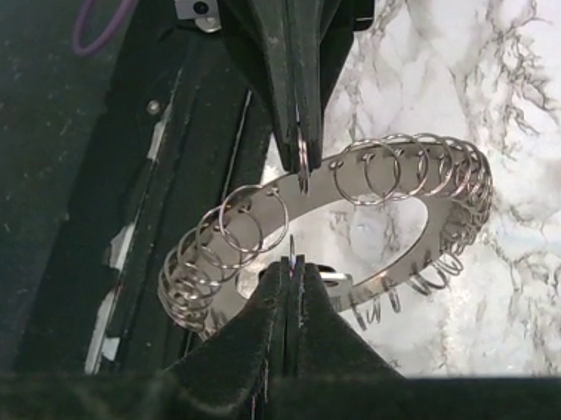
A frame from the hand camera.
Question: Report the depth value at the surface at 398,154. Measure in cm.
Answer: Maybe 19.4 centimetres.

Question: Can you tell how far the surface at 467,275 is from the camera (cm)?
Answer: The depth is 42.5 centimetres.

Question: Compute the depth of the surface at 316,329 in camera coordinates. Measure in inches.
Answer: That's 4.0 inches.

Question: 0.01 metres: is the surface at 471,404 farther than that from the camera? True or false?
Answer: True

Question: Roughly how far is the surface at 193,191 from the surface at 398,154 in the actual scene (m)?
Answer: Estimated: 0.309 metres.

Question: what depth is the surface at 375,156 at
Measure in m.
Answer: Its depth is about 0.190 metres.

